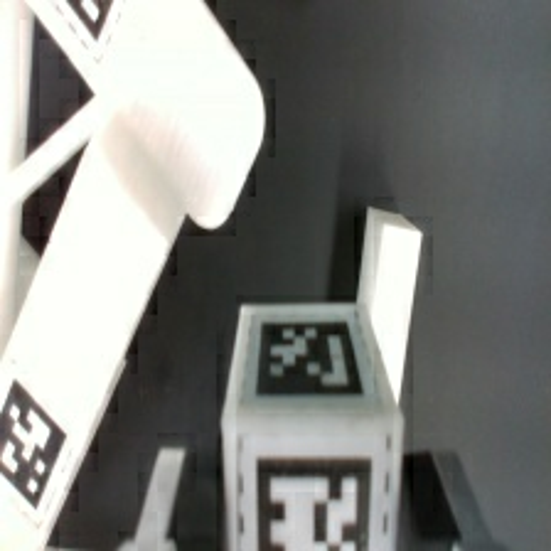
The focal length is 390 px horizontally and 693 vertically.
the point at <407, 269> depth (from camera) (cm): 20.3
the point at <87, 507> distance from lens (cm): 24.4
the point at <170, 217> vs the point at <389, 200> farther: point at <389, 200>
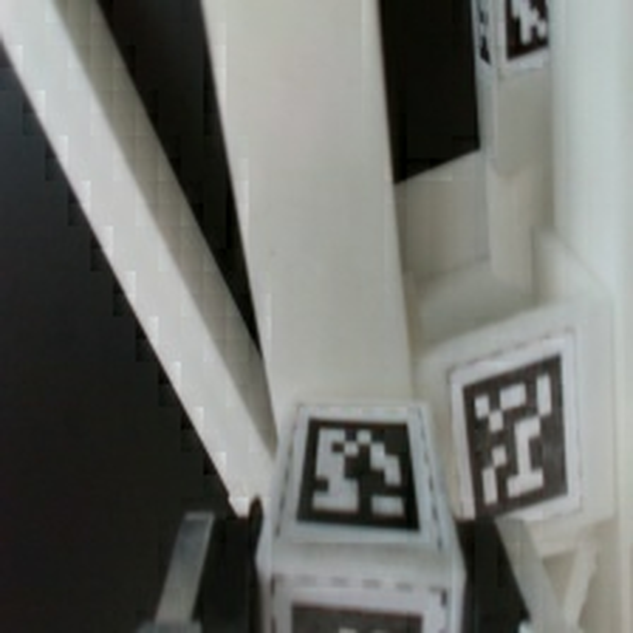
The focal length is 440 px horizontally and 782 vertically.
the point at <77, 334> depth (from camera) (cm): 20.5
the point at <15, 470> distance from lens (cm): 22.0
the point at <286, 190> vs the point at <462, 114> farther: point at <462, 114>
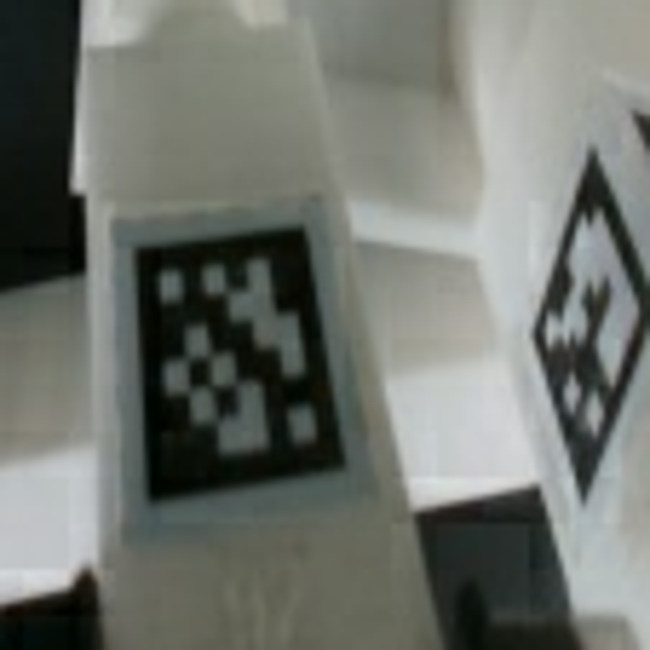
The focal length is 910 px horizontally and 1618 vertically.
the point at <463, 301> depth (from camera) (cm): 17.3
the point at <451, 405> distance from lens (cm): 17.2
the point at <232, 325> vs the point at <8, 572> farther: point at <8, 572>
